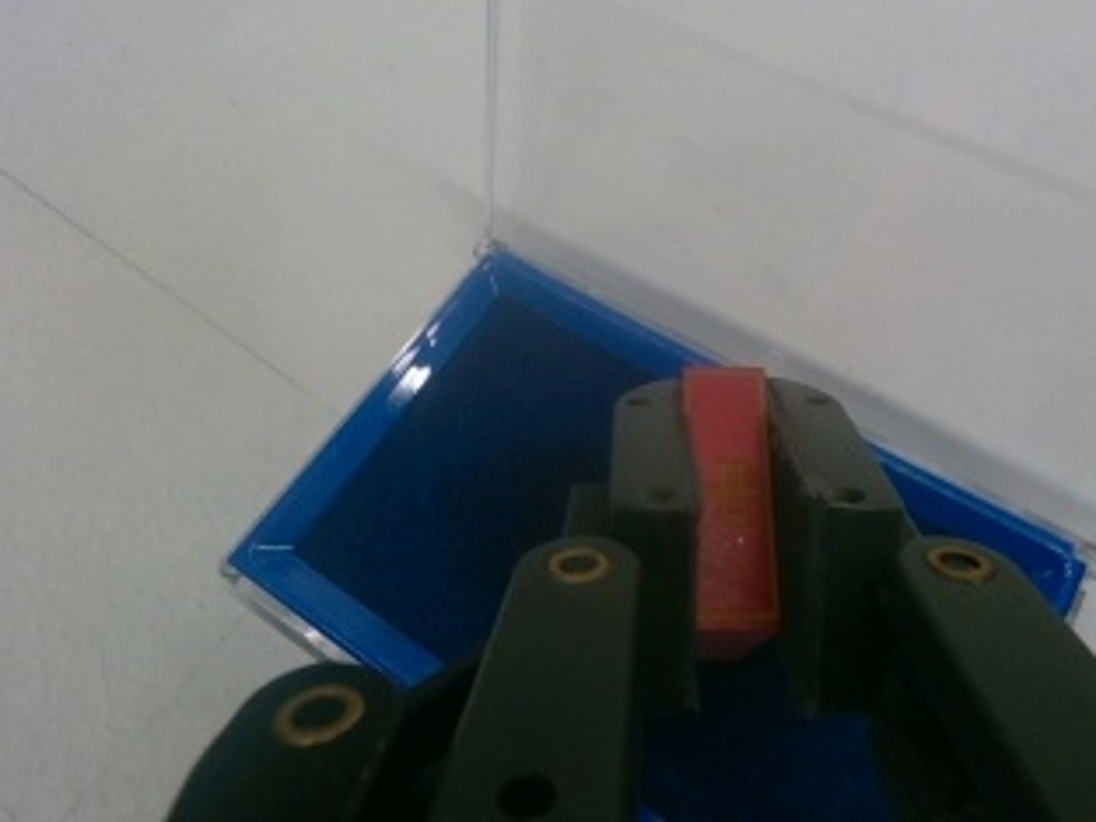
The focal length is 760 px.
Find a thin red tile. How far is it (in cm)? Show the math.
Location: (730, 508)
Endpoints: (725, 370), (739, 657)
Apparent size = √((739 − 725)² + (657 − 370)²) = 287 px
Physical size ≈ 3.8 cm
Depth = focal length × physical size ÷ apparent size = 760 × 3.8 ÷ 287 = 10.1 cm
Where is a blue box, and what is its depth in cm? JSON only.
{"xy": [439, 456], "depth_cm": 14.8}
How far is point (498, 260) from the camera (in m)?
0.163
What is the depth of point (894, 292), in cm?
17.7
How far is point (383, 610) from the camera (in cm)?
13.6
